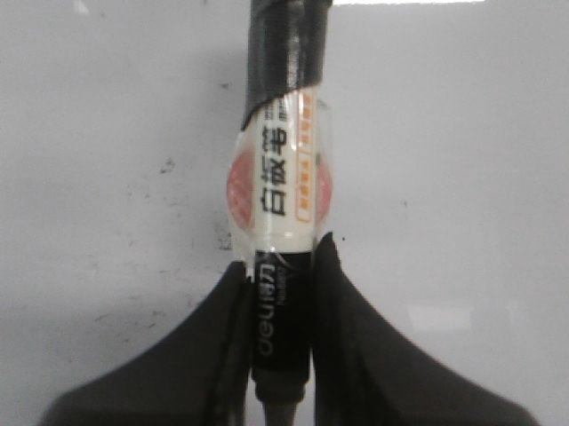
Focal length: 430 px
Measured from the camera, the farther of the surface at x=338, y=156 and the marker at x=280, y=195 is the surface at x=338, y=156.
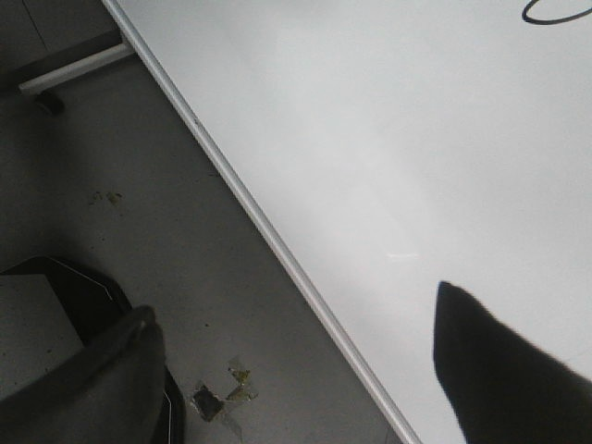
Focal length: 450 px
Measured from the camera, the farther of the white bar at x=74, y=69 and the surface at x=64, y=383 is the white bar at x=74, y=69.
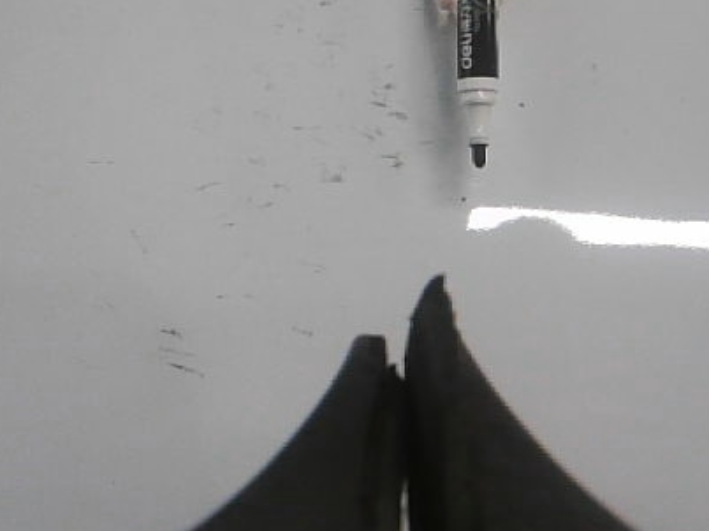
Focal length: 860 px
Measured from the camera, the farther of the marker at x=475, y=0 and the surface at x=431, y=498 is the marker at x=475, y=0.
